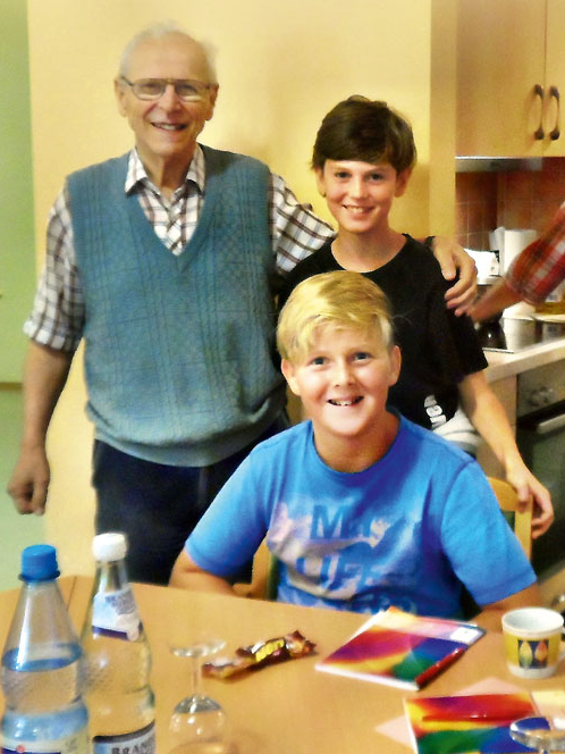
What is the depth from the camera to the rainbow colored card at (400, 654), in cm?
110.1
